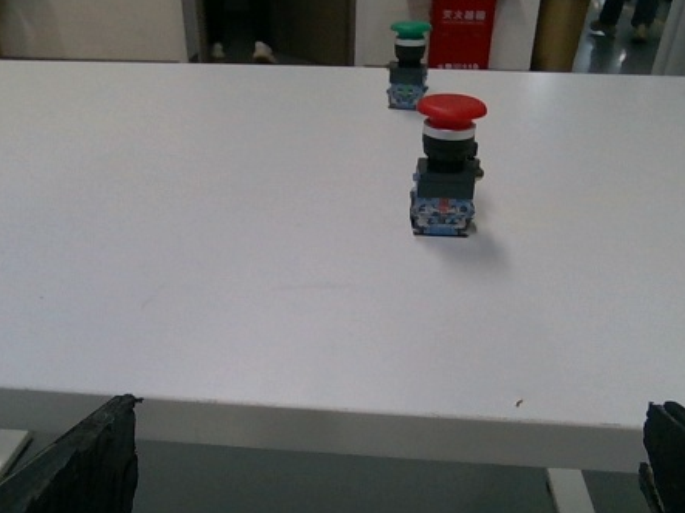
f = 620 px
### In three-dimensional space, how far apart are the green button near (410,62) and the red-capped button near (446,166) (cm)? Reply in plain English.
About 28.7 cm apart.

### Report the depth value at the green button near (410,62). Use cm. Reply in plain English.
Approximately 58.9 cm.

### Compute the depth of the red-capped button near (446,166) in camera coordinates. Use cm. Reply in plain English.
Looks like 33.6 cm.

